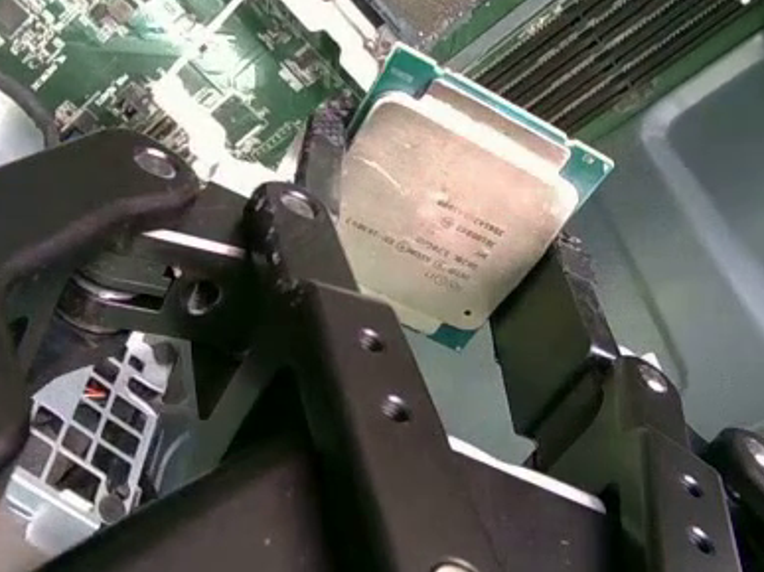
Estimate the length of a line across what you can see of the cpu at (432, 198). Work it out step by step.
True span ≈ 4.2 cm
Edge pixels: (345, 151), (539, 257)
Apparent span = sqrt((539 - 345)^2 + (257 - 151)^2) = 221 px
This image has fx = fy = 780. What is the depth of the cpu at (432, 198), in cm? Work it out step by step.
Depth = focal length * true span / apparent span = 780 * 4.2 / 221 = 14.8 cm
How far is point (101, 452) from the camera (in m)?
0.293
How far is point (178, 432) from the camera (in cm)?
35.3
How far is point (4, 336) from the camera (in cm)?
6.9
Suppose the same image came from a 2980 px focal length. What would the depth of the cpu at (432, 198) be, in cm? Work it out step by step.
Depth = focal length * true span / apparent span = 2980 * 4.2 / 221 = 56.6 cm
